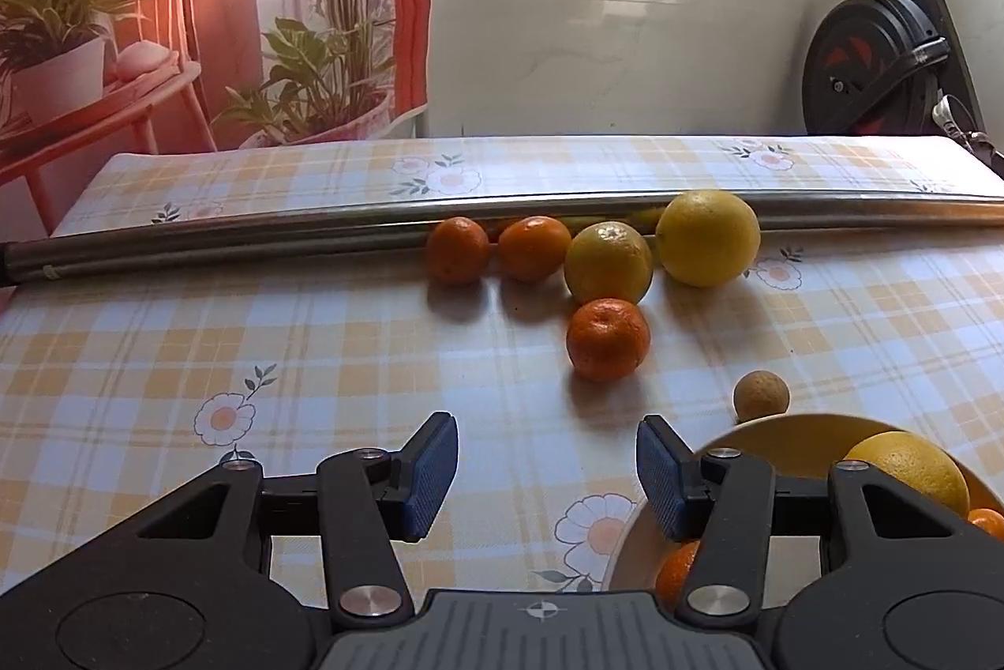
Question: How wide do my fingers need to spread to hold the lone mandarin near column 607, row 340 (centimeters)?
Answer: About 4 centimeters

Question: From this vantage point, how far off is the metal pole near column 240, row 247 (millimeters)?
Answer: About 316 millimeters

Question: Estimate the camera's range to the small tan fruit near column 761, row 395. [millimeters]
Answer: About 250 millimeters

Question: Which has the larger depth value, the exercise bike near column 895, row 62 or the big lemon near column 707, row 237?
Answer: The exercise bike

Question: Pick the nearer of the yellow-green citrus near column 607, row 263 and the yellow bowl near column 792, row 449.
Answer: The yellow bowl

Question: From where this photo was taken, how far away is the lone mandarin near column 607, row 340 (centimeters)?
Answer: About 26 centimeters

